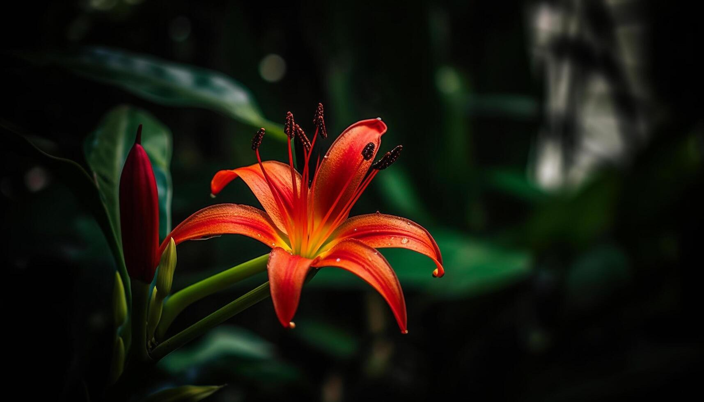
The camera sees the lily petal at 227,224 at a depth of 12 in.
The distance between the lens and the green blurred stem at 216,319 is 12 in.
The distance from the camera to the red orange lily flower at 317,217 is 14 in.
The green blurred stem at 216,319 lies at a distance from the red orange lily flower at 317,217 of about 3 in.
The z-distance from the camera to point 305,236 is 14 in.
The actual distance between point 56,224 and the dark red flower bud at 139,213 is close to 8 in.
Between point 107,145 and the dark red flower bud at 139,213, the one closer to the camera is the dark red flower bud at 139,213.
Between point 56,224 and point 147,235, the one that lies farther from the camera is point 56,224.
